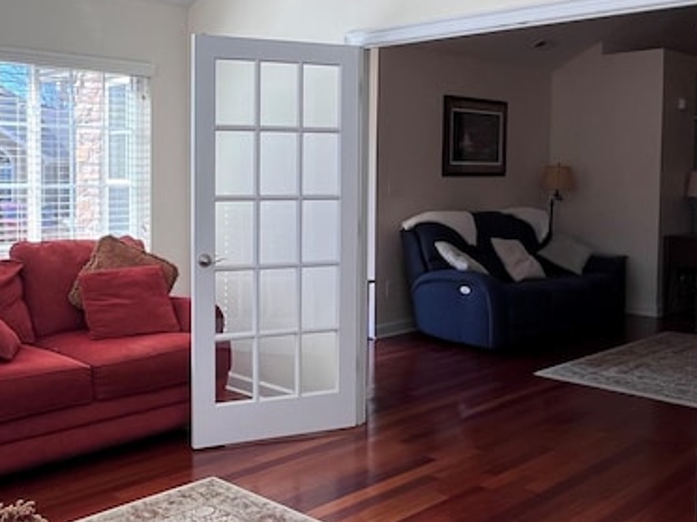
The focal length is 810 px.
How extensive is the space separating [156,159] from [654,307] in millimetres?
4889

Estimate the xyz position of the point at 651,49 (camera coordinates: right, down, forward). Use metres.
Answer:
(2.83, -2.00, 7.79)

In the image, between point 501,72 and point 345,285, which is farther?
point 501,72

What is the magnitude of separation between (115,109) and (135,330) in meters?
1.60

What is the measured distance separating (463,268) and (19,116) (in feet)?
11.2

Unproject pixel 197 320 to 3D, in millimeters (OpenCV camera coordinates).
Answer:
(-714, 282, 3794)

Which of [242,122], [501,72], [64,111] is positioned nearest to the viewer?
[242,122]

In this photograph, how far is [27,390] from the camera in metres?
3.31

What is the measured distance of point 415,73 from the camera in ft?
22.0

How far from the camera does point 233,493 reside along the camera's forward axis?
3.31 meters

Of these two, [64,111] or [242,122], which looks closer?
[242,122]

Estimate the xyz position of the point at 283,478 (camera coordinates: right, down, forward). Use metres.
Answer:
(-0.28, 0.92, 3.52)

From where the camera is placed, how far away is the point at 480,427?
4336mm

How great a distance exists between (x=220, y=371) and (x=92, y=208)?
5.20 ft

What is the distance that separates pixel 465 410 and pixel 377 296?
6.55 feet

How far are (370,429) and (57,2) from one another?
2.97m

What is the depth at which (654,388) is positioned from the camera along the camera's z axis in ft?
16.9

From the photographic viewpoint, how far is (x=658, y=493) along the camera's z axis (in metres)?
3.52

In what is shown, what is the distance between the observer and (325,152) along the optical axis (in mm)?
4076

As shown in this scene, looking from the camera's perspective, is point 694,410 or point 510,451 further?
point 694,410

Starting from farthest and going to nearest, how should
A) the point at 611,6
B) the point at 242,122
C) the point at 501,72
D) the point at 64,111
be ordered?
the point at 501,72 → the point at 64,111 → the point at 242,122 → the point at 611,6

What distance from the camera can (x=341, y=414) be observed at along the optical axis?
4202 millimetres

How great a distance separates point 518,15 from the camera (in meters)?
3.50
